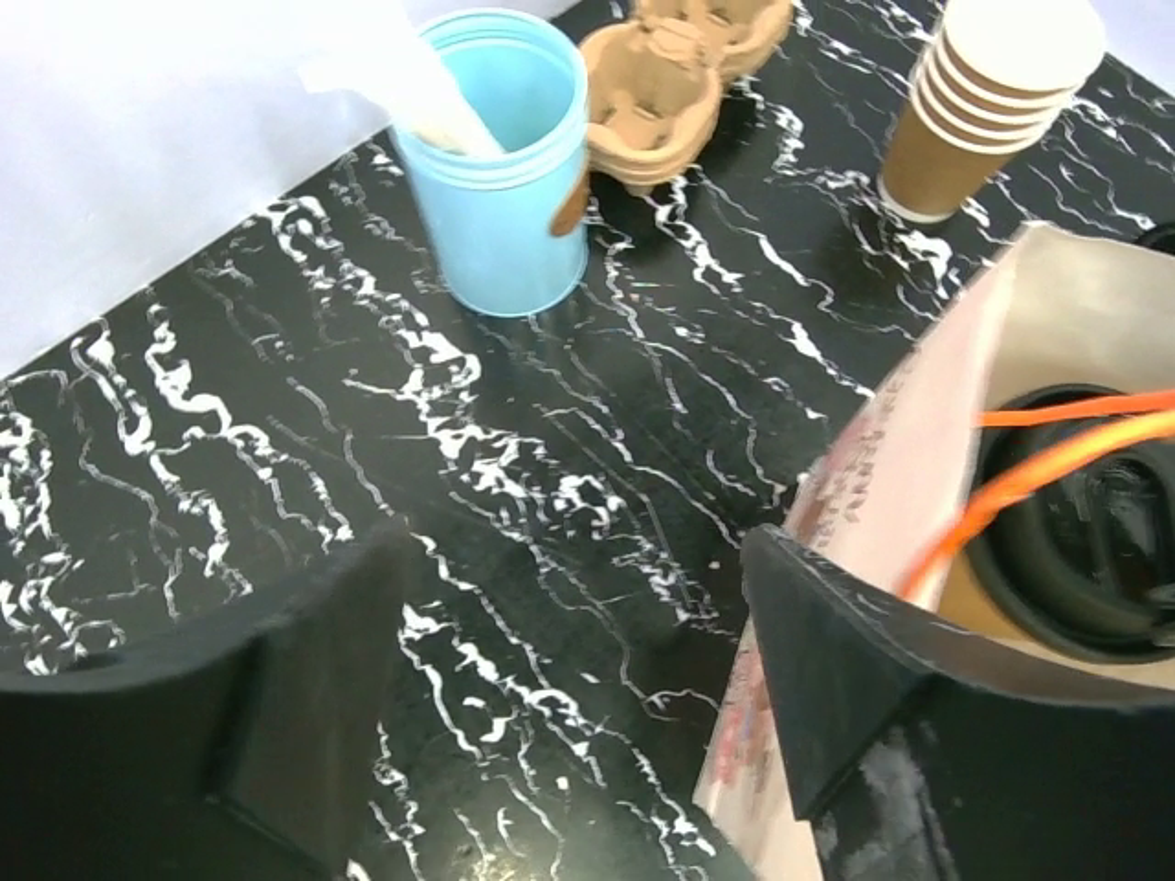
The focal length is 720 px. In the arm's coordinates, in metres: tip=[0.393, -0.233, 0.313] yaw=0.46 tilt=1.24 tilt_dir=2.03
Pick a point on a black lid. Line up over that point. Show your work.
Black lid: at (1074, 560)
Where the gripper would land: (586, 660)
Gap right in the image ≈ 0.143 m
Gap up in the image ≈ 0.009 m
Image right, in the arm's axes = (cos(yaw), sin(yaw)) = (cos(0.46), sin(0.46)) = (0.896, 0.444)
Image up, in the arm's axes = (-sin(yaw), cos(yaw)) = (-0.444, 0.896)
Move = gap right × image right + gap up × image up = 0.143 × (0.896, 0.444) + 0.009 × (-0.444, 0.896) = (0.124, 0.072) m
Target = tip + move = (0.393, -0.233) + (0.124, 0.072) = (0.517, -0.161) m
Length of the move = √(0.124² + 0.072²) = 0.143 m
Already lined up (within 0.02 m)? 0.143 ≥ 0.02, so no
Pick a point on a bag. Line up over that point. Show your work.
Bag: at (1071, 311)
Where the gripper would land: (586, 660)
Gap right in the image ≈ 0.162 m
Gap up in the image ≈ 0.093 m
Image right, in the arm's axes = (cos(yaw), sin(yaw)) = (cos(0.46), sin(0.46)) = (0.896, 0.444)
Image up, in the arm's axes = (-sin(yaw), cos(yaw)) = (-0.444, 0.896)
Move = gap right × image right + gap up × image up = 0.162 × (0.896, 0.444) + 0.093 × (-0.444, 0.896) = (0.104, 0.155) m
Target = tip + move = (0.393, -0.233) + (0.104, 0.155) = (0.497, -0.078) m
Length of the move = √(0.104² + 0.155²) = 0.187 m
Already lined up (within 0.02 m)? 0.187 ≥ 0.02, so no
